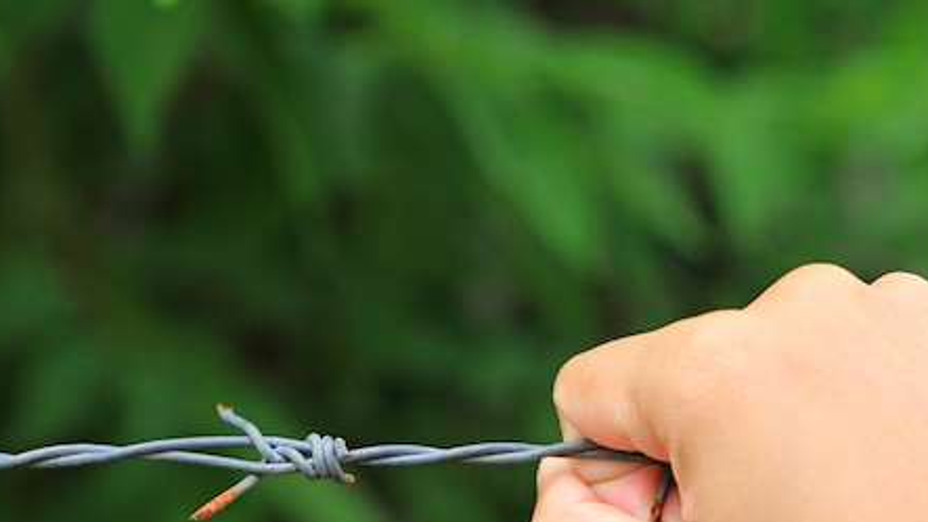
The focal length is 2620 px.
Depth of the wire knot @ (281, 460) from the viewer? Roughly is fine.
41cm.

